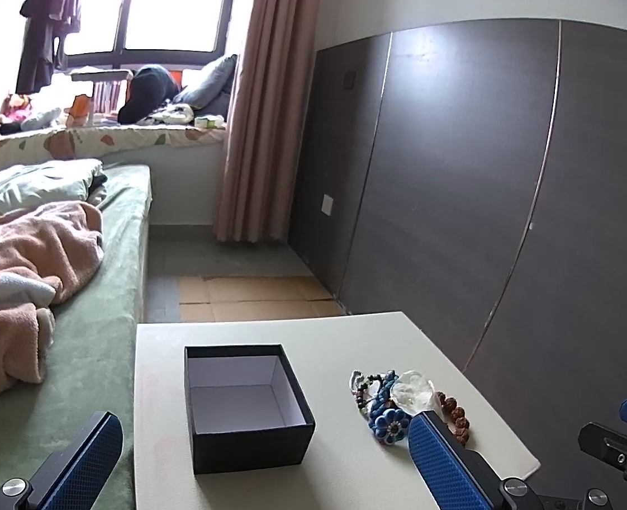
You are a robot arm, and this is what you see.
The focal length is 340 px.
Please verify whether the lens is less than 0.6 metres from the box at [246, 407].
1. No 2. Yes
2. Yes
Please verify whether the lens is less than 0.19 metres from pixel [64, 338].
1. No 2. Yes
1. No
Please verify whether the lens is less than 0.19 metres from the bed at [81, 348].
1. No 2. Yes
1. No
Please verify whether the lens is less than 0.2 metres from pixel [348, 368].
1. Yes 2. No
2. No
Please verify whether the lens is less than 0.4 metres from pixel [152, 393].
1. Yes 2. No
1. Yes
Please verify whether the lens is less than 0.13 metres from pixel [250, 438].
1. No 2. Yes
1. No
